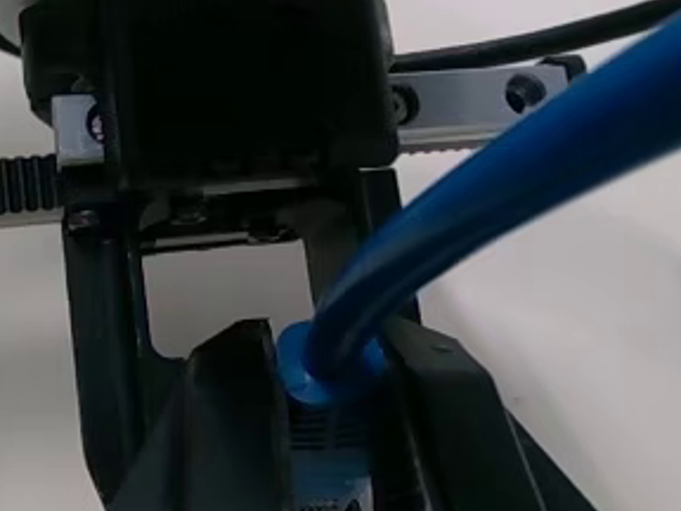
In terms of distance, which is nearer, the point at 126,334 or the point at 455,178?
the point at 455,178

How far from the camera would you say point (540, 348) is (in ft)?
0.646

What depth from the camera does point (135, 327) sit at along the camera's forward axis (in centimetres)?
11.9

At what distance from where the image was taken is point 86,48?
12.1cm

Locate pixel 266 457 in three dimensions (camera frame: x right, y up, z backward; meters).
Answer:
(-0.006, -0.015, -0.069)

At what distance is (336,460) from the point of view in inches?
3.50

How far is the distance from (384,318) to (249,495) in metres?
0.017

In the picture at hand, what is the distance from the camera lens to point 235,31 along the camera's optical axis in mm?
116

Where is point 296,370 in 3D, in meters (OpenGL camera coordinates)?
(-0.004, -0.010, -0.083)

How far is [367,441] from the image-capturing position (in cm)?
8.6

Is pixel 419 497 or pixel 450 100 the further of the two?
pixel 450 100

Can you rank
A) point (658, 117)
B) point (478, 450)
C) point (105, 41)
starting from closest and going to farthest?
point (658, 117), point (478, 450), point (105, 41)

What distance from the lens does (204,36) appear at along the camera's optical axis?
0.115 meters

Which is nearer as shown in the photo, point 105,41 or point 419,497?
point 419,497

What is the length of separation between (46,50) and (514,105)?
0.068 meters

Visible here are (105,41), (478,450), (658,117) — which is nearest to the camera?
(658,117)

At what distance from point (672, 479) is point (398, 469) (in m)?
0.119

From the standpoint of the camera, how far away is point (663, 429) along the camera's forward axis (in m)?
0.186

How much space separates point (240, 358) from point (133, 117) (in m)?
0.046

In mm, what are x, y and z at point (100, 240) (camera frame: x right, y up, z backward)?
(-32, 2, -121)

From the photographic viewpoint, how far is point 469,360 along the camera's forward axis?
82mm

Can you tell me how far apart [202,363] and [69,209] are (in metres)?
0.052
